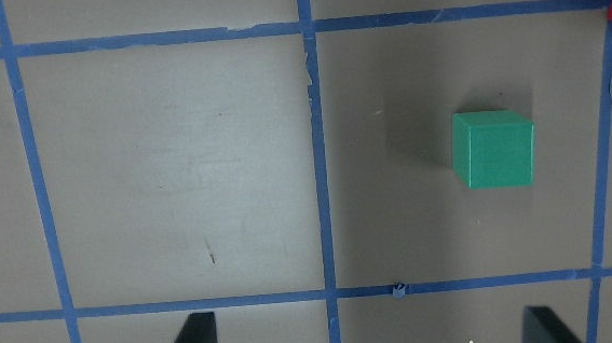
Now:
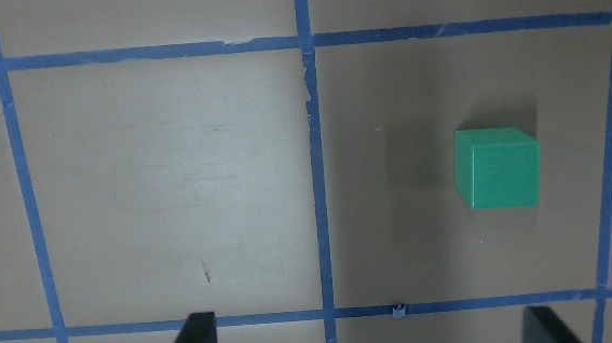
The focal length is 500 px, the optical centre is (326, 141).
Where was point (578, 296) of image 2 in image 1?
[573, 275]
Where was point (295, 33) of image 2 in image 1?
[296, 19]
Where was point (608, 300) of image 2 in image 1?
[603, 279]
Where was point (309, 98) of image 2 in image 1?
[310, 82]
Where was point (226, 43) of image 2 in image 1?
[229, 29]
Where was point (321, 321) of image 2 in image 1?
[323, 302]
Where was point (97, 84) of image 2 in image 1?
[104, 70]
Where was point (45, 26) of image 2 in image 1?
[54, 13]
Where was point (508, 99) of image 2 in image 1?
[504, 82]
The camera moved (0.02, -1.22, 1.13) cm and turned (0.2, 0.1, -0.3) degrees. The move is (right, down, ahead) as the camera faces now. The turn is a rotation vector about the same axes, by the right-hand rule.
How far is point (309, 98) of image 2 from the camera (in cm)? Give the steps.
Match in image 1: (310, 82)
Lens distortion: small
With the camera's turn undone = (310, 82) rotated by (-0.2, -0.1, 0.3) degrees = (309, 84)
Disparity in y = 84 - 98 = -14 px
Pixels from centre = 84 - 141 = -57 px
Depth = (focal length × move down - pixels from centre × move ahead) / disparity = (500 × (-1.22) - (-57) × 1.13) / (-14) = (-610 - (-64.41)) / (-14) = -545.59 / (-14) = 39.0 cm
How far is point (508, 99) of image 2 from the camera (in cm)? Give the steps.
Match in image 1: (504, 82)
Lens distortion: small
With the camera's turn undone = (504, 82) rotated by (-0.2, -0.1, 0.3) degrees = (503, 85)
Disparity in y = 85 - 99 = -14 px
Pixels from centre = 85 - 141 = -56 px
Depth = (focal length × move down - pixels from centre × move ahead) / disparity = (500 × (-1.22) - (-56) × 1.13) / (-14) = (-610 - (-63.28)) / (-14) = -546.72 / (-14) = 39.1 cm
